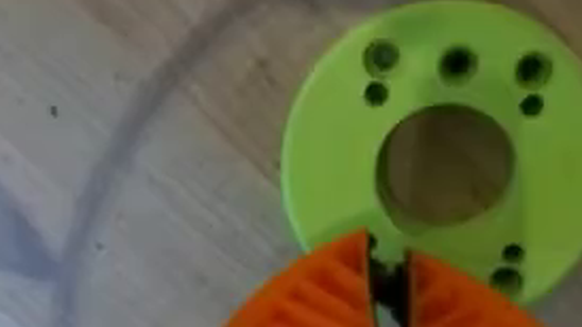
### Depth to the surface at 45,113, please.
23.9 centimeters.

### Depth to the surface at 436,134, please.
21.9 centimeters.

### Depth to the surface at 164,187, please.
23.8 centimeters.

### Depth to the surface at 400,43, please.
19.9 centimeters.

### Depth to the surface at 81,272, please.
24.8 centimeters.

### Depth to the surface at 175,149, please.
23.5 centimeters.

